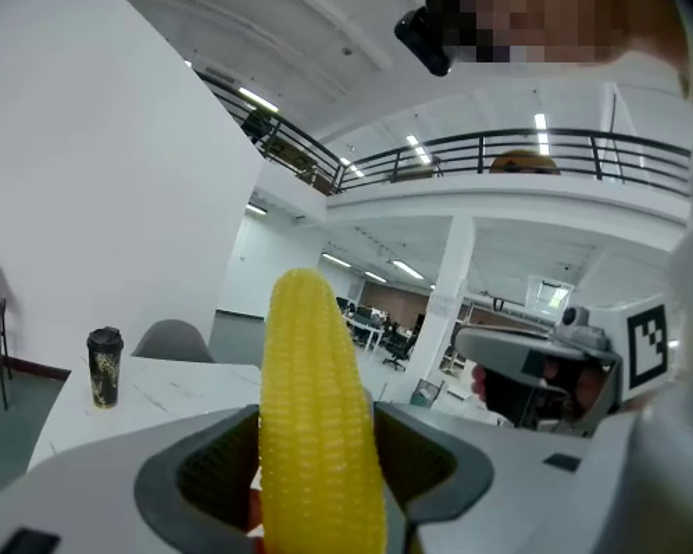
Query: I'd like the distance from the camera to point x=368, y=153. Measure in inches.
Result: Around 239.4in.
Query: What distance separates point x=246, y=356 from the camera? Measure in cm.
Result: About 271.1cm.
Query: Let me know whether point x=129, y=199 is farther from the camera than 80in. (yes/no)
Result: No
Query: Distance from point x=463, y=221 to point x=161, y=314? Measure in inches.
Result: ~110.5in
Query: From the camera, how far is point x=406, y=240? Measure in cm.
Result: The camera is 415.2cm from point x=406, y=240.
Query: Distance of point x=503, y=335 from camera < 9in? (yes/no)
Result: Yes
